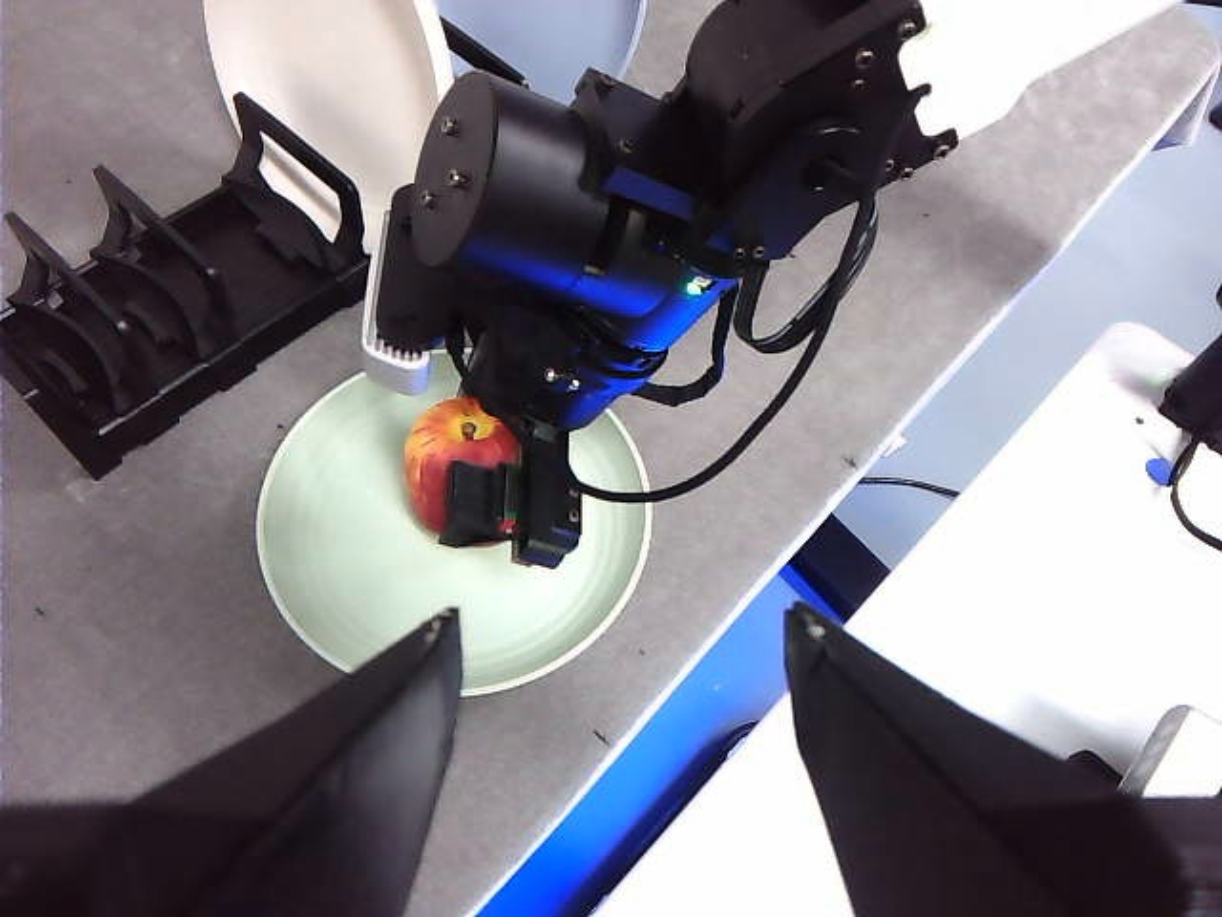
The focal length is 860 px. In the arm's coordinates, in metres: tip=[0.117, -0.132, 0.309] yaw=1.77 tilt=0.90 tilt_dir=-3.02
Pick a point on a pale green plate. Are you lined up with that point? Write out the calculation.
Pale green plate: at (354, 572)
Going straight down, the gripper lands at: (566, 869)
Offset right in the picture ≈ -0.115 m
Offset up in the picture ≈ 0.138 m
Picture right, in the arm's axes = (cos(yaw), sin(yaw)) = (cos(1.77), sin(1.77)) = (-0.198, 0.980)
Picture up, in the arm's axes = (-sin(yaw), cos(yaw)) = (-0.980, -0.198)
Move = offset right × picture right + offset up × picture up = -0.115 × (-0.198, 0.980) + 0.138 × (-0.980, -0.198) = (-0.112, -0.140) m
Target = tip + move = (0.117, -0.132) + (-0.112, -0.140) = (0.005, -0.272) m
Distance to move = √((-0.112)² + (-0.140)²) = 0.179 m
Lined up (within 0.02 m)? 0.179 ≥ 0.02, so no
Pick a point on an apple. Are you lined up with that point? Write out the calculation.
Apple: at (455, 430)
Going straight down, the gripper lands at: (566, 869)
Offset right in the picture ≈ -0.063 m
Offset up in the picture ≈ 0.190 m
Picture right, in the arm's axes = (cos(yaw), sin(yaw)) = (cos(1.77), sin(1.77)) = (-0.198, 0.980)
Picture up, in the arm's axes = (-sin(yaw), cos(yaw)) = (-0.980, -0.198)
Move = offset right × picture right + offset up × picture up = -0.063 × (-0.198, 0.980) + 0.190 × (-0.980, -0.198) = (-0.174, -0.099) m
Target = tip + move = (0.117, -0.132) + (-0.174, -0.099) = (-0.057, -0.231) m
Distance to move = √((-0.174)² + (-0.099)²) = 0.200 m
Lined up (within 0.02 m)? 0.200 ≥ 0.02, so no
